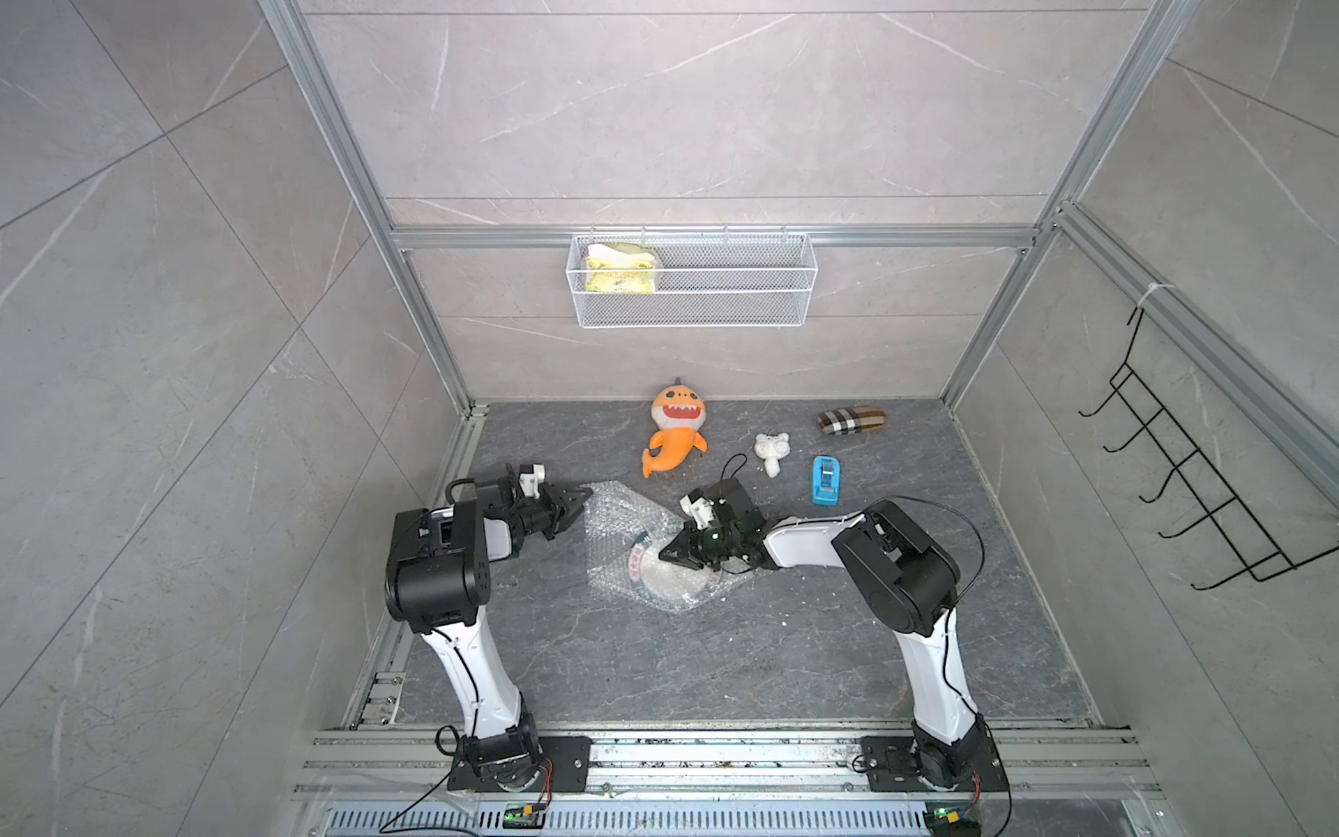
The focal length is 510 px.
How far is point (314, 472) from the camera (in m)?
0.772
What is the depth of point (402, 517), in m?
0.579
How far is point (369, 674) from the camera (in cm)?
88.4
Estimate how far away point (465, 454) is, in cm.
116.4
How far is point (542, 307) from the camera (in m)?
1.062
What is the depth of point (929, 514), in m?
1.030
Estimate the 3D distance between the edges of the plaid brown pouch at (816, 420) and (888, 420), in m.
0.170
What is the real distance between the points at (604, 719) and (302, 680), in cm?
45.8
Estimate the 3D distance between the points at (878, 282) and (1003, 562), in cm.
59.4
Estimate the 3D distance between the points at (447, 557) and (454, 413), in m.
0.778
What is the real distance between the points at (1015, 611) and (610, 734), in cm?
72.9
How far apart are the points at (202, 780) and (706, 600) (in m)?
0.688
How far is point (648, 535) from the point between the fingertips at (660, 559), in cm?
4.9
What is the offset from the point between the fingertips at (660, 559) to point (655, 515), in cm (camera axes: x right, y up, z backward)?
-0.9, 8.0, -1.7
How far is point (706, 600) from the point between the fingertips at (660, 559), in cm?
11.7
